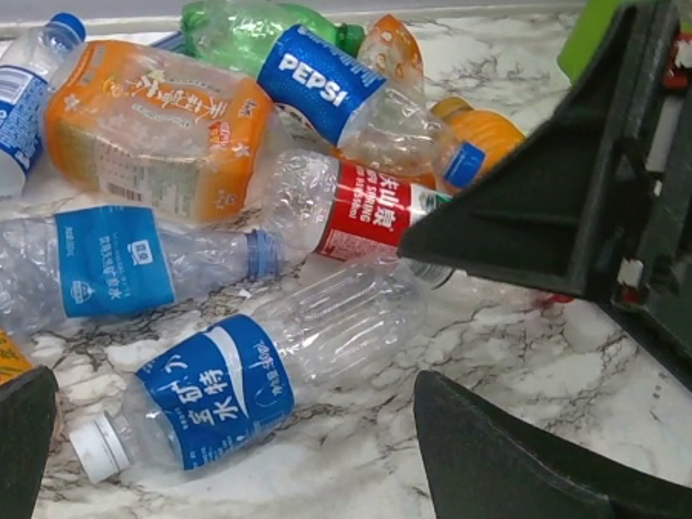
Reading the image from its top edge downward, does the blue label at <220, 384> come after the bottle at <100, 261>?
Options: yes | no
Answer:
yes
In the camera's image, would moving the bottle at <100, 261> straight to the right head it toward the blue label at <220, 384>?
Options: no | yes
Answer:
yes
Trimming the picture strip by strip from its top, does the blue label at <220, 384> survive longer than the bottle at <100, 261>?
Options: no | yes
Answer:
yes
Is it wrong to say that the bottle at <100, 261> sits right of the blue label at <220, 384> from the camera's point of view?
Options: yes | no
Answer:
yes
